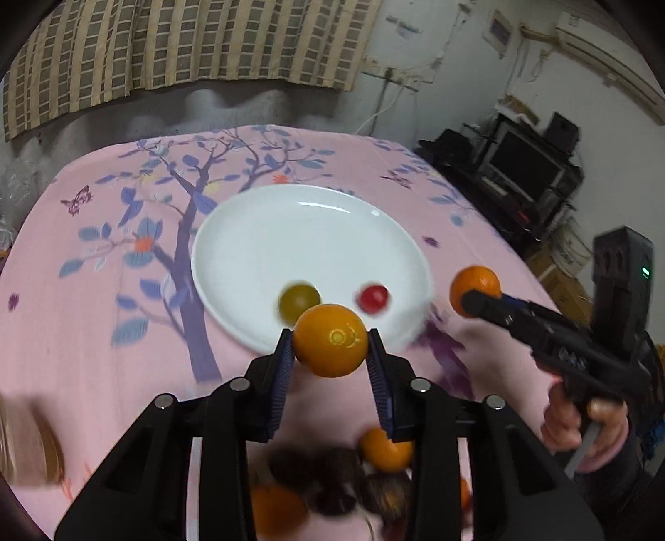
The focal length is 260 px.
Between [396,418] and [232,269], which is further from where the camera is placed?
[232,269]

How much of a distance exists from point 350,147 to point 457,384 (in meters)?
0.54

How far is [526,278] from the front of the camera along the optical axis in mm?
384

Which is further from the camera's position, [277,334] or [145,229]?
[145,229]

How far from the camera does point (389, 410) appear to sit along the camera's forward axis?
2.63 inches

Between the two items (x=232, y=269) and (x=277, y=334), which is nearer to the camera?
(x=277, y=334)

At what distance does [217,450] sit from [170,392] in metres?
0.16

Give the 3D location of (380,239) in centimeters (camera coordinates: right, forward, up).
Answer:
(6.7, 33.1, 4.6)

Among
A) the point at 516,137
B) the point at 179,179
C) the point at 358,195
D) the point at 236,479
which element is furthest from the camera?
the point at 516,137

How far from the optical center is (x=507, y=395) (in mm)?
223

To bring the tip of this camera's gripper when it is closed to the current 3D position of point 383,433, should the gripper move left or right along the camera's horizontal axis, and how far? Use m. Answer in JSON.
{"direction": "right", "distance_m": 0.040}

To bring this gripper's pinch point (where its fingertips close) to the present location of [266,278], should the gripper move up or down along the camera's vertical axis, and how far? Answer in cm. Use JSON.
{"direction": "up", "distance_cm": 3.0}

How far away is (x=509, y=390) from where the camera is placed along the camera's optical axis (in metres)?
0.23

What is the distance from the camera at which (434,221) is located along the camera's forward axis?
1.382 ft

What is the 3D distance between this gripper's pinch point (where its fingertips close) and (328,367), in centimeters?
3.1

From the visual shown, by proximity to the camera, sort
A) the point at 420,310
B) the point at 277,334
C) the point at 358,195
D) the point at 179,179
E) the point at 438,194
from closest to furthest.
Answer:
the point at 277,334 < the point at 420,310 < the point at 179,179 < the point at 358,195 < the point at 438,194

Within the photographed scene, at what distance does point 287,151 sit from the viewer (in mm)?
455

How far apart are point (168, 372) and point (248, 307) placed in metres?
0.10

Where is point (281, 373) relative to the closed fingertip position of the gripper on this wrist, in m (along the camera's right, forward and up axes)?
(-0.017, -0.045, -0.001)

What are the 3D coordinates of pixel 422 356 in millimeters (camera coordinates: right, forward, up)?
(96, 240, -84)

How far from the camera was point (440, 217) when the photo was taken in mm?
433

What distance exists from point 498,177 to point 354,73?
3.435 ft

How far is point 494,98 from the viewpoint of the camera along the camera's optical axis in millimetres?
1047

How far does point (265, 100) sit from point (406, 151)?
578 mm

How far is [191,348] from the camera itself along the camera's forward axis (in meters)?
0.19

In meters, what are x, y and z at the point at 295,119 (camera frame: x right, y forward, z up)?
(-0.137, 0.905, 0.630)

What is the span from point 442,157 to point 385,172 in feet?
2.50
